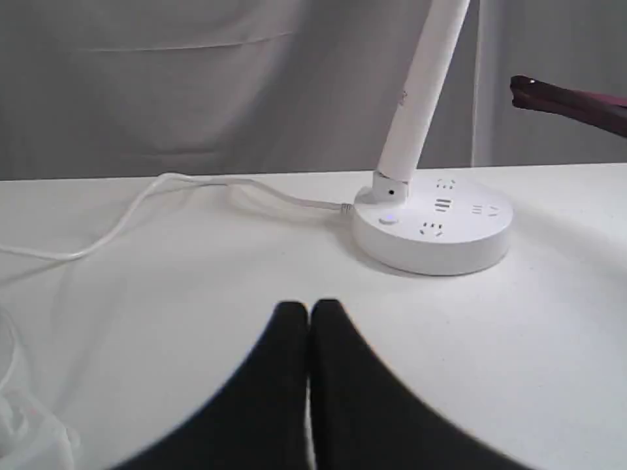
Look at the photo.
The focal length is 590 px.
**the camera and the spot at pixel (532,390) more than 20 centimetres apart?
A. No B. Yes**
B

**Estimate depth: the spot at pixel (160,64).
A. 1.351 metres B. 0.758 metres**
A

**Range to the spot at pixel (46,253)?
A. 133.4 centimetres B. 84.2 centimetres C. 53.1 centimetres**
C

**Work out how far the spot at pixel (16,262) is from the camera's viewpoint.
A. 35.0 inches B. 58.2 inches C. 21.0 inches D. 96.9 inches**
C

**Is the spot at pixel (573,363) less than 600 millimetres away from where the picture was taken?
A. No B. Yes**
B

